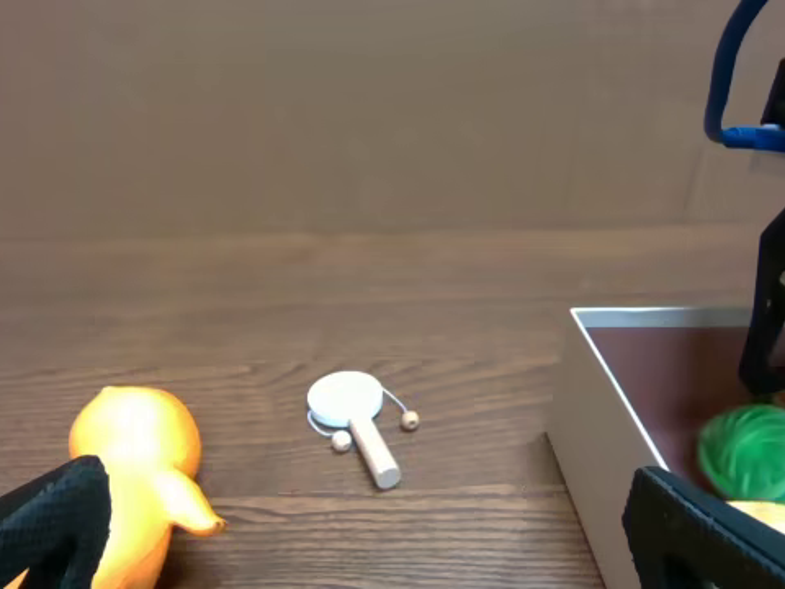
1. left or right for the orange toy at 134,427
left
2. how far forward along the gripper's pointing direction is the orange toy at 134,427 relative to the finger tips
0.136 m
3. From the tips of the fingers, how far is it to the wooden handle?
0.209 m
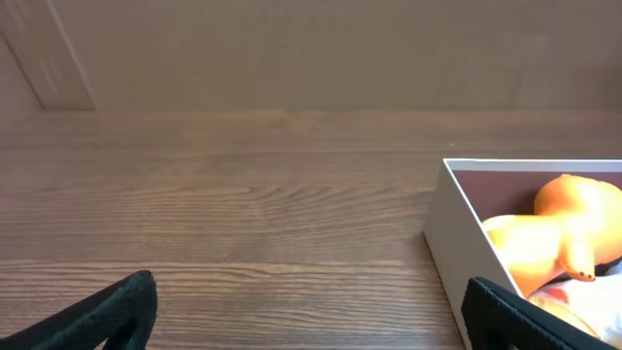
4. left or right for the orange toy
right
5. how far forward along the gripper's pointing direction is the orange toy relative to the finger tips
0.109 m
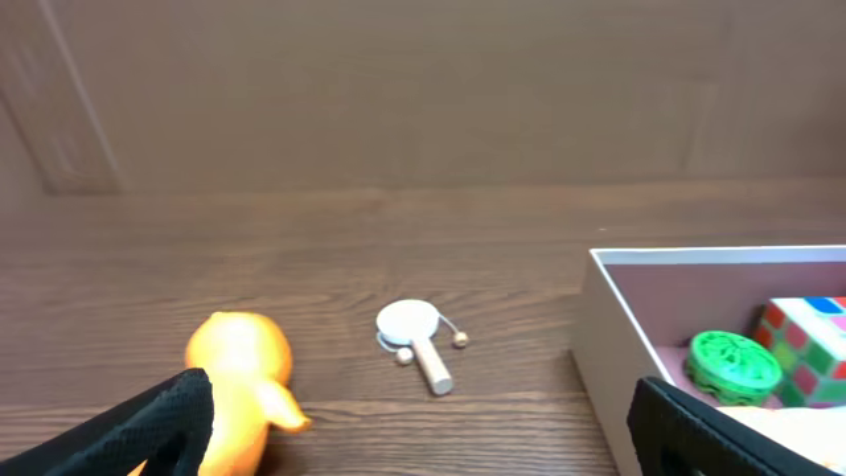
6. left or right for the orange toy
left
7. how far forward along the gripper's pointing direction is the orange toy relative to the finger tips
0.135 m
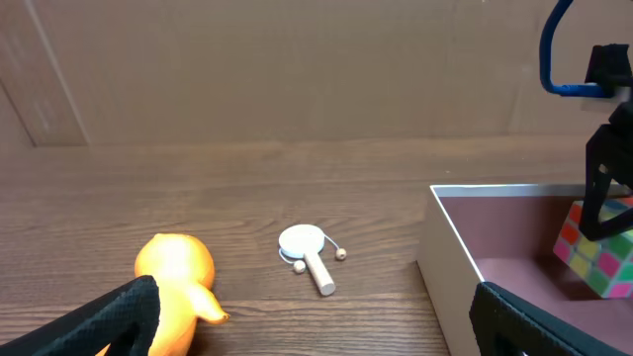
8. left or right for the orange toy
left
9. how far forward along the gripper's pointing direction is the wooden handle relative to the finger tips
0.164 m
